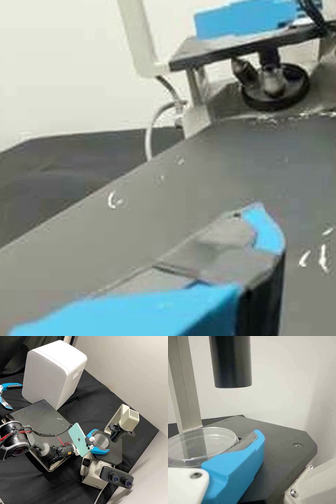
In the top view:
<question>Let me know the depth of the spot at x=51, y=38. (Unit: millimetres) Digits only.</question>
<answer>1100</answer>
<question>Camera distance of the spot at x=61, y=192? (Unit: millimetres) Digits only.</question>
<answer>846</answer>
<question>How far is the spot at x=121, y=146 from where the picture was taken? (Unit: millimetres) Digits only.</question>
<answer>980</answer>
<question>Looking at this photo, would you say the spot at x=106, y=101 is nearer to the camera than the spot at x=253, y=183?</question>
<answer>No.</answer>
<question>I need to know which is nearer the camera, the spot at x=112, y=238 or the spot at x=47, y=65.</question>
<answer>spot at x=112, y=238</answer>
<question>What's the straight distance from the spot at x=106, y=101 over to the spot at x=112, y=238? (Unit: millimetres) Digits only.</question>
<answer>750</answer>
